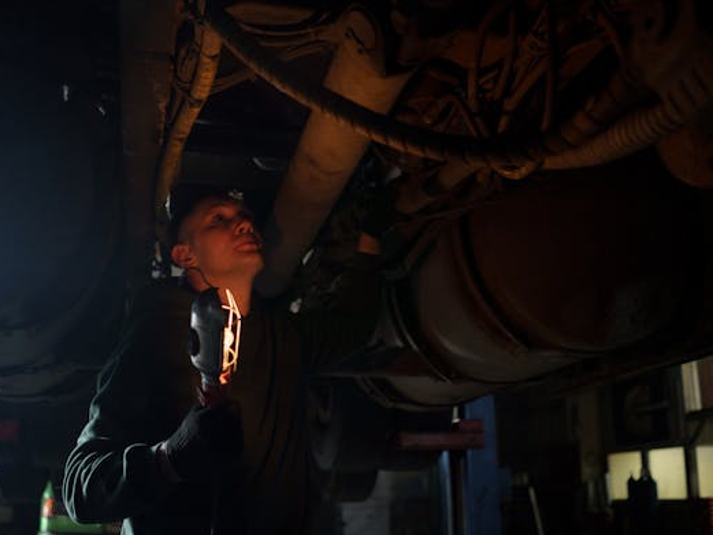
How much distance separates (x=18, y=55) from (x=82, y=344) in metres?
0.94

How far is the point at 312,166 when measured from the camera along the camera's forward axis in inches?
81.3

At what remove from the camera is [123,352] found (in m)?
2.10

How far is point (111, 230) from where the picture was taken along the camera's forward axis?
2290 millimetres

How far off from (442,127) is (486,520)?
226cm

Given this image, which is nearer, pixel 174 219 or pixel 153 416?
pixel 153 416

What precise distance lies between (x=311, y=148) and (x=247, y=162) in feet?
4.01

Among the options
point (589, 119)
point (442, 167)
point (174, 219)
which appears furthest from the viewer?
point (174, 219)

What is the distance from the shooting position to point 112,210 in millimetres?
2259

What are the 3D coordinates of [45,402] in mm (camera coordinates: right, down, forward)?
(-1361, 594, 3520)

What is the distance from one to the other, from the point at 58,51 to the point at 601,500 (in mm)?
16714

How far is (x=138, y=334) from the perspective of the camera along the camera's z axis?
2.13m

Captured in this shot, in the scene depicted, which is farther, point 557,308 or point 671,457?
point 671,457

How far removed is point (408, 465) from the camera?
4052 mm

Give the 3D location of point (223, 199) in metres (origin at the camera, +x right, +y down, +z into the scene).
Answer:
(-0.37, -0.19, 2.27)

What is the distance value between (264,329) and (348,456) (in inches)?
67.0

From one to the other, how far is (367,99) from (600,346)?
96 centimetres

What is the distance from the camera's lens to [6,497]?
436 centimetres

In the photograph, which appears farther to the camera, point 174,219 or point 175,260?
point 174,219

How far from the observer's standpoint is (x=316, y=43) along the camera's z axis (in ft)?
5.97

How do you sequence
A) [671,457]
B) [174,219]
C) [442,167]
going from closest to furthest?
[442,167], [174,219], [671,457]

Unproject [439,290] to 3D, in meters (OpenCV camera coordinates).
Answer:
(0.24, 0.07, 2.31)

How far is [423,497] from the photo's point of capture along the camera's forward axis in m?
14.1
